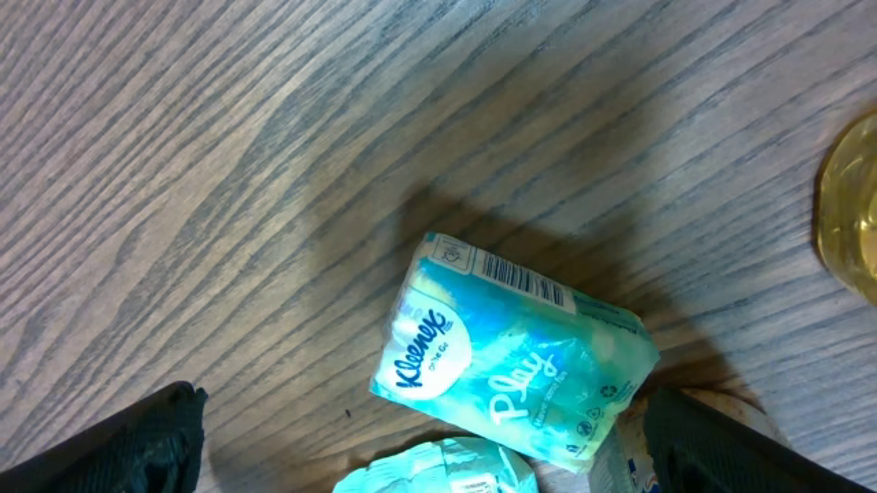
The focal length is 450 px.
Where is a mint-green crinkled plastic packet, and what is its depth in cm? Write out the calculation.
Pixel: (515, 358)
Opposite edges: (394, 307), (626, 404)
Size in pixels = √((626 − 394)² + (404 − 307)²) = 251 px
Actual size ≈ 7.3 cm
Distance from the camera = focal length × actual size / size in pixels = 450 × 7.3 / 251 = 13.1 cm
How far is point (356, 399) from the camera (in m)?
0.18
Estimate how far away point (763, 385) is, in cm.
14.9
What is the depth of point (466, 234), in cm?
14.5
